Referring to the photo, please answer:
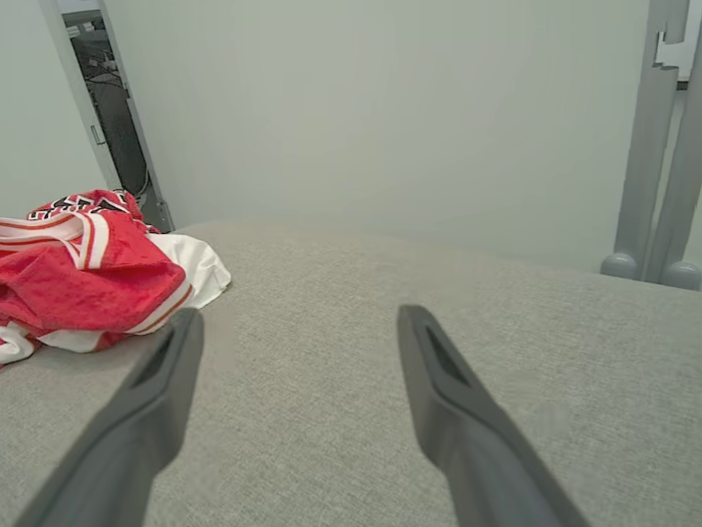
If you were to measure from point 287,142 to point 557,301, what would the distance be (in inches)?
25.98

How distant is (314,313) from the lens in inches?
15.18

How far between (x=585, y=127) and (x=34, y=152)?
0.844 meters

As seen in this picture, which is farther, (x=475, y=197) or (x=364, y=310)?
(x=475, y=197)

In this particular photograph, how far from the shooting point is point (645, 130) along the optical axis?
2.028 feet

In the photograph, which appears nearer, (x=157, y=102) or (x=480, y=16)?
(x=480, y=16)

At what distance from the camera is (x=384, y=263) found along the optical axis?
452 mm

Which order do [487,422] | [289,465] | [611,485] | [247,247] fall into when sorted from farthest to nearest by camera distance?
[247,247]
[289,465]
[611,485]
[487,422]

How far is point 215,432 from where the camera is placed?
28.3cm

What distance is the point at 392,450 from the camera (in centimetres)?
25.9

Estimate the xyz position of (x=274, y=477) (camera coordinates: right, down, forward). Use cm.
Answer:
(-4.0, 11.2, 25.1)

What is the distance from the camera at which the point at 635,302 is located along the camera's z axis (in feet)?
1.230

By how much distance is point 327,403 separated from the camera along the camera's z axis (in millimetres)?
293

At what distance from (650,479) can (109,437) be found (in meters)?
0.246

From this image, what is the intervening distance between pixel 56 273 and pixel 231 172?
2.449ft

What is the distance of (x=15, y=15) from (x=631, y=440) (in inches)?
37.95

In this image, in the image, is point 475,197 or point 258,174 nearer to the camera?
point 475,197

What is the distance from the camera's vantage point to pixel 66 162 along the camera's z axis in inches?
33.10

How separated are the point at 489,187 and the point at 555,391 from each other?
1.646 feet

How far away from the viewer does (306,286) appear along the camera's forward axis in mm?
424

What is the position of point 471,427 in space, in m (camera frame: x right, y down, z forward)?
(0.019, 0.026, 0.080)

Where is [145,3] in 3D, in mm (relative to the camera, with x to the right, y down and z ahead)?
(-417, -533, 968)

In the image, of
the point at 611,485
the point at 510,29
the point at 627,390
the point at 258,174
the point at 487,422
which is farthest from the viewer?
the point at 258,174
